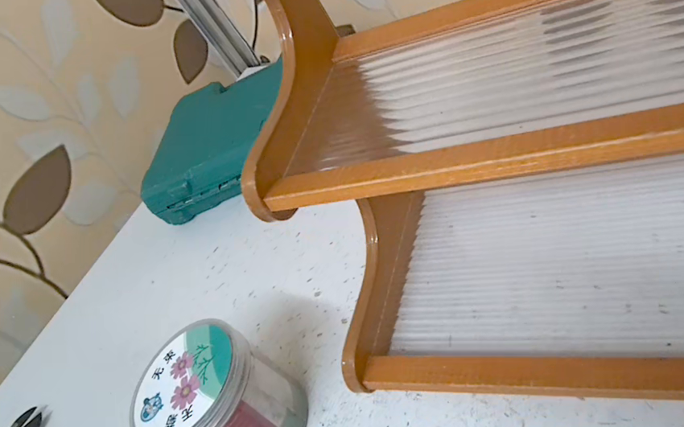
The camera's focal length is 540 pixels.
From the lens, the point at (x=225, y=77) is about 35 inches away.
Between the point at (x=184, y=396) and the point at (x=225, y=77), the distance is 24 inches.
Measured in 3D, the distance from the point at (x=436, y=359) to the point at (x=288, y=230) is 9 inches.
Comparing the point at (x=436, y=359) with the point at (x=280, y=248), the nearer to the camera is the point at (x=436, y=359).
